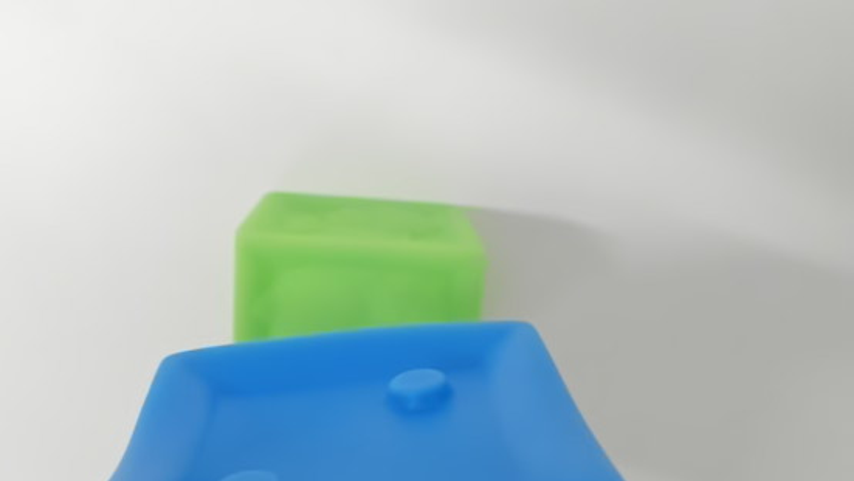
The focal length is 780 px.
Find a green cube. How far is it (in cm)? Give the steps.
Location: (324, 262)
Opposite edges: (238, 268), (482, 247)
Size in pixels = sqrt((482 - 238)^2 + (268 - 247)^2) = 245 px
Real size: about 5.2 cm
Distance = focal length * real size / size in pixels = 780 * 5.2 / 245 = 16.6 cm
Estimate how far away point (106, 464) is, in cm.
23.5
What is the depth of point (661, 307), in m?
0.219
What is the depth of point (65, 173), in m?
0.209
